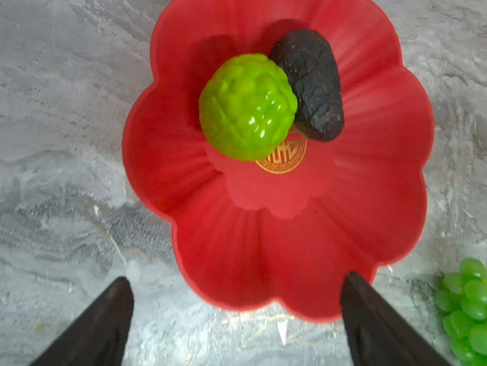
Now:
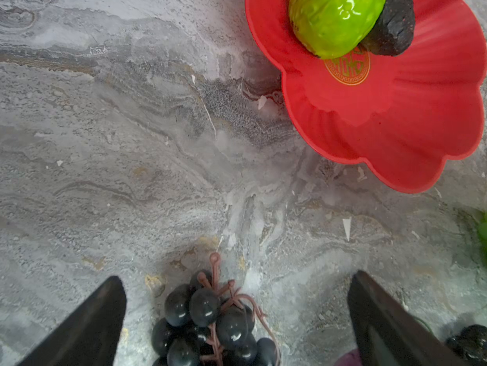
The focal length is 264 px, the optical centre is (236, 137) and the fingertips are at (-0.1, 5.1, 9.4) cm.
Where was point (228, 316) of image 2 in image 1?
out of view
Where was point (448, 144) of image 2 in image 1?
[387, 239]
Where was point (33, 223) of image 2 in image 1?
out of view
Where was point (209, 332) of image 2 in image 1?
out of view
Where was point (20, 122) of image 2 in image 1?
out of view
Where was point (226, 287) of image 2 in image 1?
out of view
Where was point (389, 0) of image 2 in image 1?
[307, 96]
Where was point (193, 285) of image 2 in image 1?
out of view
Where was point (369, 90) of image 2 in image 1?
[305, 174]
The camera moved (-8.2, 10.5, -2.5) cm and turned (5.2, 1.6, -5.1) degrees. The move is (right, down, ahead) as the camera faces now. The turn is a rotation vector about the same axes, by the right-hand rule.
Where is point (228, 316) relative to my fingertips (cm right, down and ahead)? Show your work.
Same point in image 1: out of view, so can't triangulate
Estimated depth: about 15.0 cm
Right of the camera: about -0.5 cm
Down from the camera: about 9.5 cm
From the fingertips = (right, down, depth) - fingertips = (-0.5, 9.5, 15.0) - (-0.1, 5.1, 9.4) = (-0.4, 4.4, 5.6) cm
Between the fingers? no
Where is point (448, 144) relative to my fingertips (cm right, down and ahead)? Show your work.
Same point in image 1: (387, 239)
Lens distortion: small
Without the rotation = (387, 239) rotated by (-5.2, -1.6, 5.1) degrees = (373, 279)
Shift in y = 279 - 144 = 135 px
Pixels from centre = 279 - 137 = 142 px
Depth = (focal length * move down - pixels from centre * move ahead) / shift = (264 * 10.5 - 142 * (-2.5)) / 135 = (2772 - (-355)) / 135 = 3127 / 135 = 23.2 cm
Right of the camera = (x - centre x) * depth / focal length = (448 - 236) * 23.2 / 264 = 18.6 cm
Down from the camera = (y - centre y) * depth / focal length = (144 - 137) * 23.2 / 264 = 0.6 cm
From the fingertips = (right, down, depth) - fingertips = (18.6, 0.6, 23.2) - (-0.1, 5.1, 9.4) = (18.7, -4.5, 13.8) cm
Between the fingers? no
